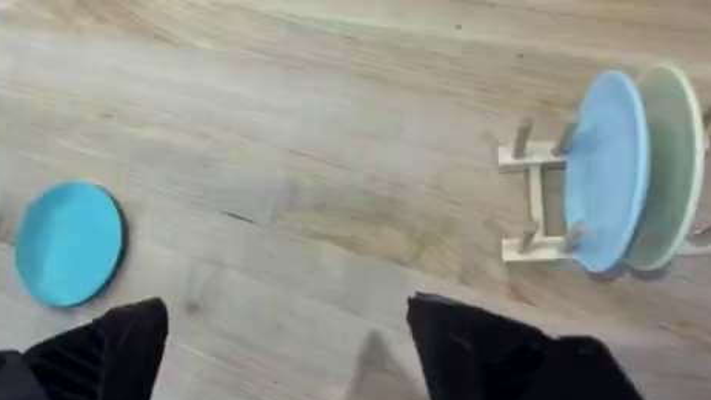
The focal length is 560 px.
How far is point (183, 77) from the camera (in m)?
0.51
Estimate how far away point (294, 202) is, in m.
0.46
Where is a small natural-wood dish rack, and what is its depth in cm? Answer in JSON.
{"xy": [536, 200], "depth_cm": 39.0}
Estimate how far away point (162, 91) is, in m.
0.52
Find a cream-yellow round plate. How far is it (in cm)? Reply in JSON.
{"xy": [671, 162], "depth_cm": 29.1}
